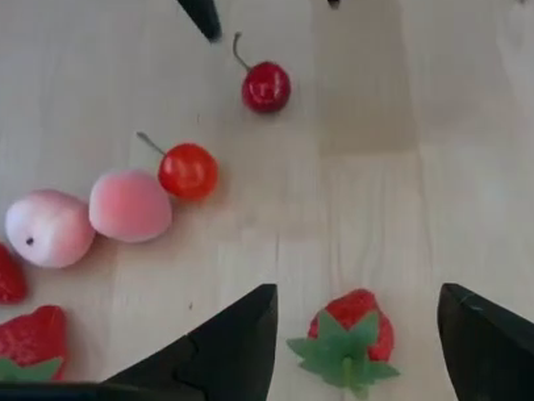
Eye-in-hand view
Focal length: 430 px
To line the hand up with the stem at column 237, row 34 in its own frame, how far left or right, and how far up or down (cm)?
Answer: The sideways and vertical offset from the gripper's axis to the stem at column 237, row 34 is 5.0 cm to the left and 7.7 cm up.
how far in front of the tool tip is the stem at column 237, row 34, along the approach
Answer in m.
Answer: The approach-axis offset between the TCP and the stem at column 237, row 34 is 0.155 m.
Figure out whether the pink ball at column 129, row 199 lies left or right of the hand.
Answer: The side of the gripper that the pink ball at column 129, row 199 is on is the left.
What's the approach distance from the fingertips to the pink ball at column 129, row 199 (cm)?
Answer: The fingertips would draw even with the pink ball at column 129, row 199 after a forward move of 7.0 cm.
